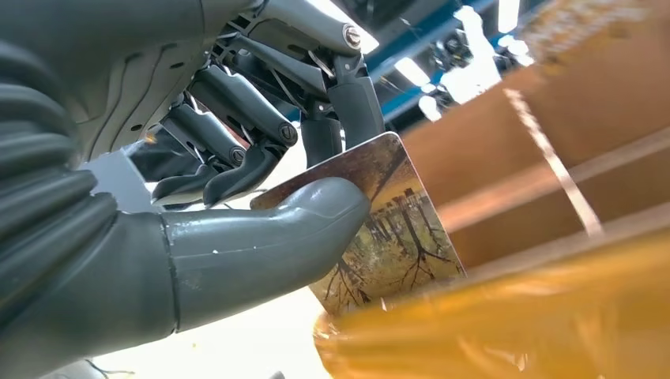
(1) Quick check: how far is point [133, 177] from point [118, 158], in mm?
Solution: Best guess: 41 mm.
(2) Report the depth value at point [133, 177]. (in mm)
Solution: I'd say 603 mm.
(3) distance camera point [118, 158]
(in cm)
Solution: 59.9 cm.
